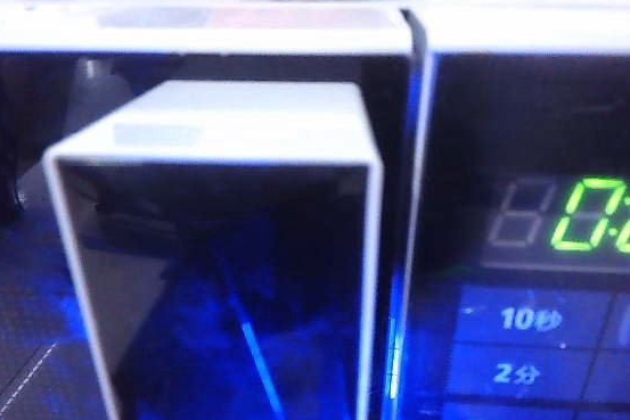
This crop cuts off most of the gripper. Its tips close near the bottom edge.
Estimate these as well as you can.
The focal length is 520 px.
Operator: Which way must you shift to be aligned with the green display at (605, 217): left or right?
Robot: Pretty sure it's right.
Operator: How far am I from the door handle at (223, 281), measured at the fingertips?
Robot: It measures 4.9 cm.
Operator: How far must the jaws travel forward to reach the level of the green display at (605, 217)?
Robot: 1.6 cm along the approach axis.
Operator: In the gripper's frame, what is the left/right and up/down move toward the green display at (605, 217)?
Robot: Move 6.1 cm to the right and 3.3 cm up.
